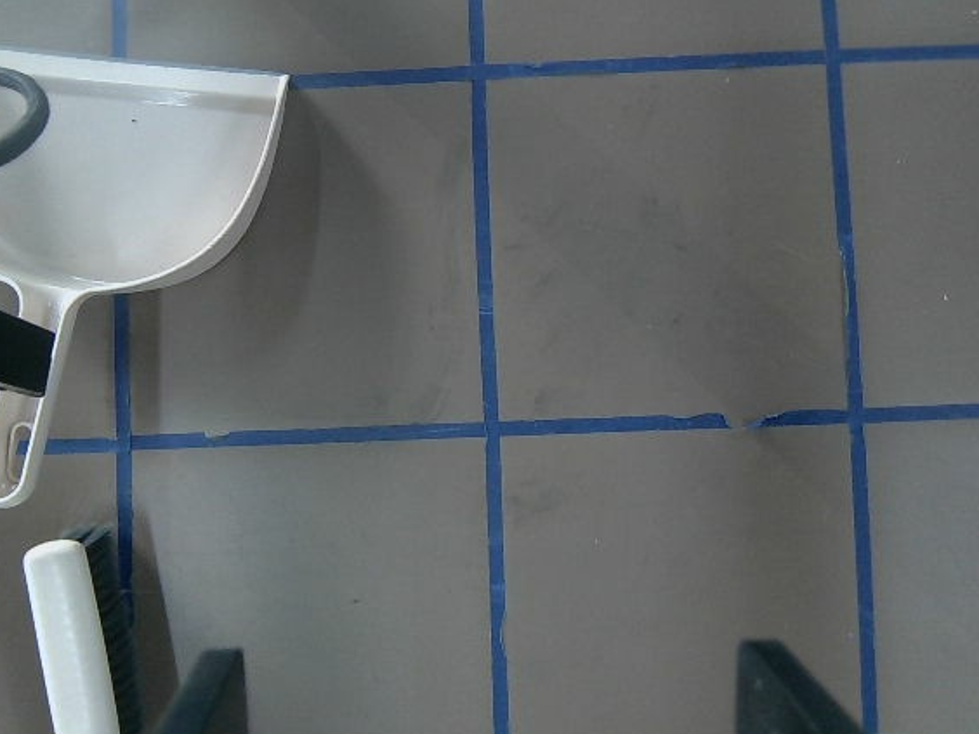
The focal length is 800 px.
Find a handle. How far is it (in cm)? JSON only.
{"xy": [54, 566], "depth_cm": 47.6}
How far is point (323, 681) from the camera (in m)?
0.52
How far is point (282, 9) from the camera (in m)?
0.54
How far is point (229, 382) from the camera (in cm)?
53.2
